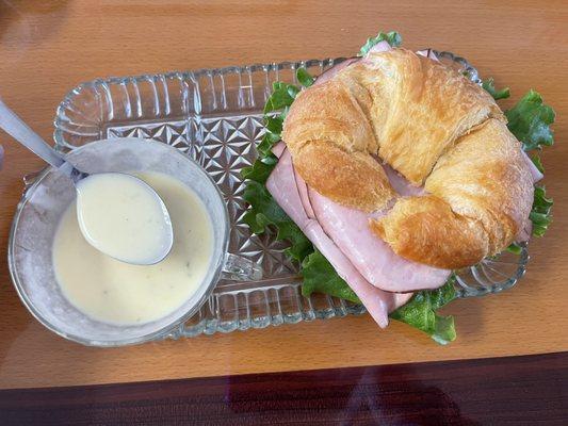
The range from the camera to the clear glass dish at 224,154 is 45.8 centimeters.
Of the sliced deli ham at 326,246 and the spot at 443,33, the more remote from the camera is the spot at 443,33.
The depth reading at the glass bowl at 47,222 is 40.9 centimeters.
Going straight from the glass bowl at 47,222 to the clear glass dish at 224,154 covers 10.4 centimeters.
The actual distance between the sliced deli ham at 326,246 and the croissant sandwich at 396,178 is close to 4.8 centimeters.
